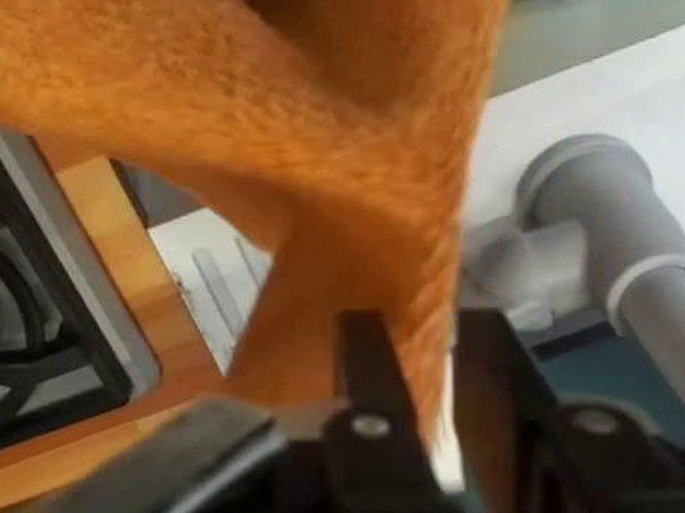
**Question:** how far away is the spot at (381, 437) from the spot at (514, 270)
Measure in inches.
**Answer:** Around 9.5 inches.

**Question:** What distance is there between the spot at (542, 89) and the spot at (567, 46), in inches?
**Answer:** Around 0.7 inches.

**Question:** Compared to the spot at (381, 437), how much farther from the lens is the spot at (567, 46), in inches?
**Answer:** Around 9.7 inches.

